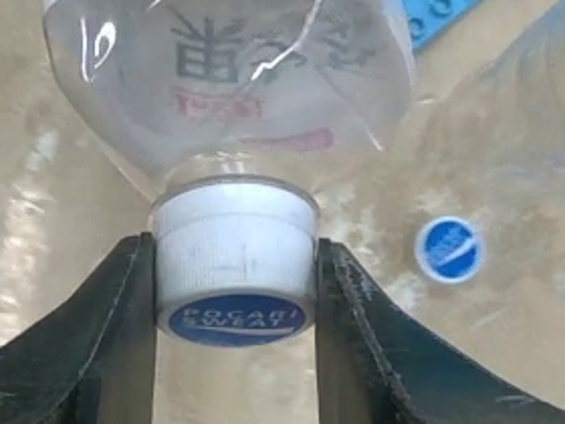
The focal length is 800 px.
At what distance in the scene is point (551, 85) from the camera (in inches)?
9.17

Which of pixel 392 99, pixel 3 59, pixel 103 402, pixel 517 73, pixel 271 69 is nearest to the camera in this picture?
pixel 103 402

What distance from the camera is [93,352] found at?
90 millimetres

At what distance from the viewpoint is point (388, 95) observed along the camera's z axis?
0.162m

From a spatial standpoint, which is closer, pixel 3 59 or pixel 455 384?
pixel 455 384

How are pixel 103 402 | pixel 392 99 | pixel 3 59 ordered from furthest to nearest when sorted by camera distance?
pixel 3 59, pixel 392 99, pixel 103 402

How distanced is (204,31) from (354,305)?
5.9 centimetres

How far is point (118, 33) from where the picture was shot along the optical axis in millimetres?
144

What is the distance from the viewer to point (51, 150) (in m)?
0.343

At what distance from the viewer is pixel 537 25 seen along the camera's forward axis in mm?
253

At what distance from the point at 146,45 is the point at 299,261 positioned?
48mm

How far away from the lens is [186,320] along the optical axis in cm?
10.3

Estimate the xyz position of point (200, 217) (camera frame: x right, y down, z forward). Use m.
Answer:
(-0.014, 0.001, 0.137)

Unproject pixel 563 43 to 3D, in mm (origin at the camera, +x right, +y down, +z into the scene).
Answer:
(80, -48, 226)

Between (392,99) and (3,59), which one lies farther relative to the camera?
(3,59)

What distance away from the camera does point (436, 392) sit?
0.272ft

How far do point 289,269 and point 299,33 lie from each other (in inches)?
1.67

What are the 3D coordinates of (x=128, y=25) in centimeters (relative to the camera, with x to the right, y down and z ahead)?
(-2.8, -3.4, 14.3)

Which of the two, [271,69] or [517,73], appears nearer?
[271,69]

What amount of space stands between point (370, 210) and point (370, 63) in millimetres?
205

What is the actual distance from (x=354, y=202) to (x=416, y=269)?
0.040m

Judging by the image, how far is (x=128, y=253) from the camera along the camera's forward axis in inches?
5.22
